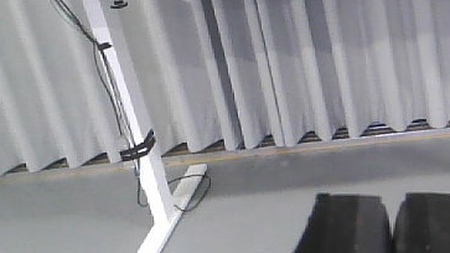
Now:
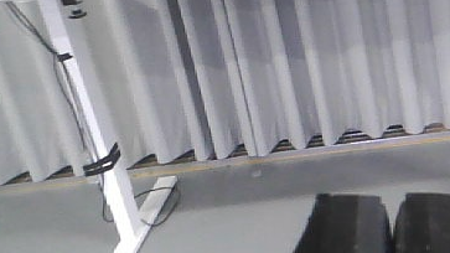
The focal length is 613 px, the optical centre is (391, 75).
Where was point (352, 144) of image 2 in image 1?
[377, 137]
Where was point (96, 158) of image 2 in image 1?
[132, 143]
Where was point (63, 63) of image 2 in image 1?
[103, 52]
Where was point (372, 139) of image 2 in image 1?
[396, 132]
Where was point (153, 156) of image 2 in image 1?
[184, 145]
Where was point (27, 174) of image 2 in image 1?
[64, 160]
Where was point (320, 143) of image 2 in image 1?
[345, 135]
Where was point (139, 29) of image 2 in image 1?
[173, 21]
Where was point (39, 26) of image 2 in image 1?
[80, 16]
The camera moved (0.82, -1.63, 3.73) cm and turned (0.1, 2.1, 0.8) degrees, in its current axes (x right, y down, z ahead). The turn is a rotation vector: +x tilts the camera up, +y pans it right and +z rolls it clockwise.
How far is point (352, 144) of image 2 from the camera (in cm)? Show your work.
Match in image 1: (377, 137)
Lens distortion: small
Without the rotation = (377, 137) rotated by (-0.1, -2.1, -0.8) degrees = (355, 139)
Shift in y = 139 - 144 = -5 px, too small to triangulate
Depth ~ 219.8 cm
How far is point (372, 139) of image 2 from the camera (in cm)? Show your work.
Match in image 1: (396, 132)
Lens distortion: small
Without the rotation = (396, 132) rotated by (-0.1, -2.1, -0.8) degrees = (374, 133)
Shift in y = 133 - 139 = -6 px, too small to triangulate
Depth ~ 220.7 cm
